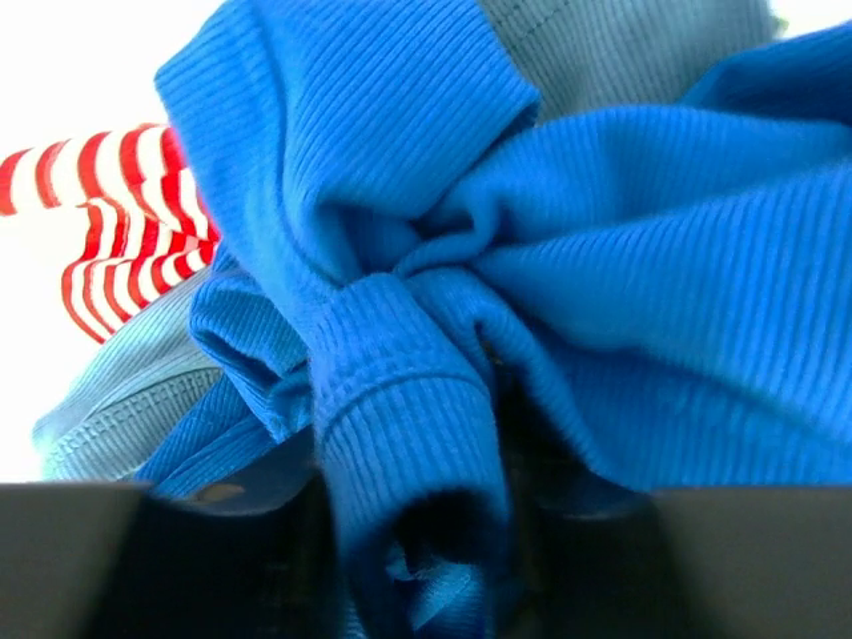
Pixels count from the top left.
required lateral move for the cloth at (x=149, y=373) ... left
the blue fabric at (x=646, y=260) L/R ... right
